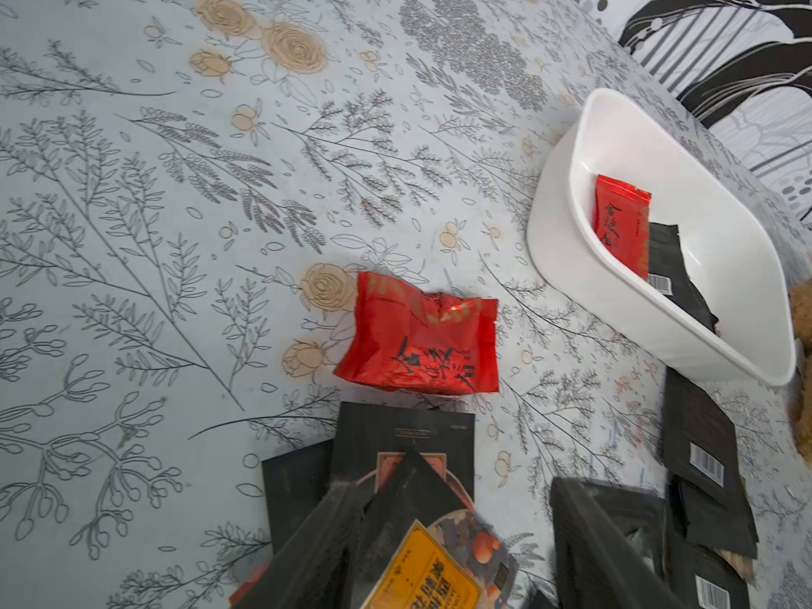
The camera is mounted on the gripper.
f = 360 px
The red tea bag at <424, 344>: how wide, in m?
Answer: 0.058
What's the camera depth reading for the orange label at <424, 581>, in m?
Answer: 0.160
